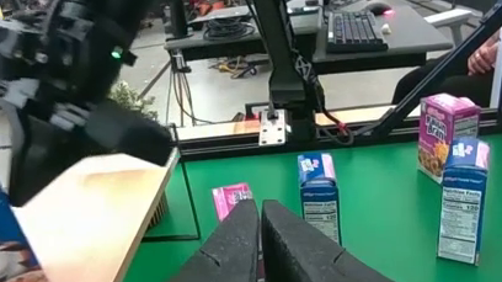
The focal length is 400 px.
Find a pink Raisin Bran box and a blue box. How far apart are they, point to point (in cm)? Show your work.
Pink Raisin Bran box: at (449, 112), depth ~ 53.4 cm
Blue box: at (463, 173), depth ~ 40.7 cm
Difference across the image ~ 9.4 cm
Depth difference = 53.4 - 40.7 = 12.7 cm
Total distance = sqrt(difference across the image**2 + depth difference**2) = sqrt(9.4**2 + 12.7**2) = 15.8 cm
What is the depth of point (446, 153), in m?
0.56
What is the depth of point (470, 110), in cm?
52.9
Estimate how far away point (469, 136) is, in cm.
54.1
